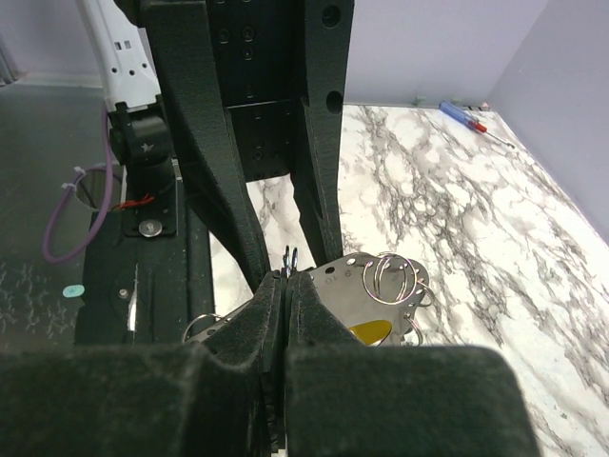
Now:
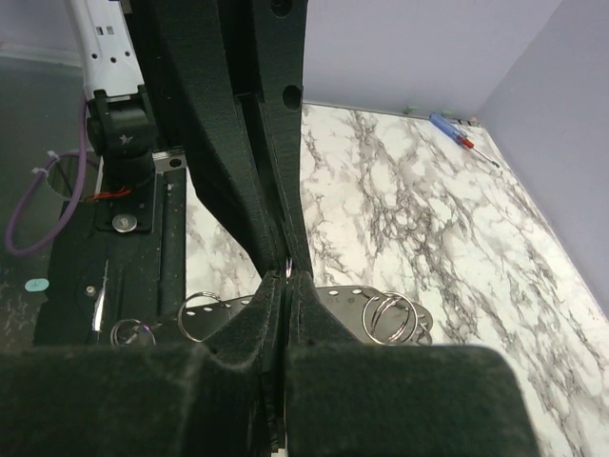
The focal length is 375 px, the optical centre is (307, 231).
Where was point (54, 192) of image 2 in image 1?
[83, 205]
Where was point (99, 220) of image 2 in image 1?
[126, 227]
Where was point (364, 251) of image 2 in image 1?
[385, 240]
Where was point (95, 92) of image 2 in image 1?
[116, 105]
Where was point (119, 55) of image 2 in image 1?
[137, 68]
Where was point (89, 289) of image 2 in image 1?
[122, 292]
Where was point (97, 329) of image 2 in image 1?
[132, 329]
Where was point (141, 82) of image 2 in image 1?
[158, 92]
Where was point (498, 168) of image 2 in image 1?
[513, 150]
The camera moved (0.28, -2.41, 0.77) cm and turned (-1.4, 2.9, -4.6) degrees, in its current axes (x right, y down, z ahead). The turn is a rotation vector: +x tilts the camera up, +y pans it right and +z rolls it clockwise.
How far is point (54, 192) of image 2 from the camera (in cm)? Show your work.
Match in image 1: (83, 205)
Lens distortion: small
Corrected for the turn = (83, 205) rotated by (1.4, -2.9, 4.6) degrees = (59, 175)
Parallax in y = 175 − 192 = -17 px
Pixels from centre = 175 − 231 = -56 px
Depth = (focal length × move down − pixels from centre × move ahead) ÷ parallax = (375 × (-2.41) − (-56) × 0.77) ÷ (-17) = (-903.75 − (-43.12)) ÷ (-17) = -860.63 ÷ (-17) = 50.6 cm
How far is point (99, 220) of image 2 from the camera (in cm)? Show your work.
Match in image 1: (126, 227)
Lens distortion: small
Corrected for the turn = (126, 227) rotated by (1.4, -2.9, 4.6) degrees = (103, 202)
Parallax in y = 202 − 220 = -18 px
Pixels from centre = 202 − 231 = -29 px
Depth = (focal length × move down − pixels from centre × move ahead) ÷ parallax = (375 × (-2.41) − (-29) × 0.77) ÷ (-18) = (-903.75 − (-22.33)) ÷ (-18) = -881.42 ÷ (-18) = 49.0 cm
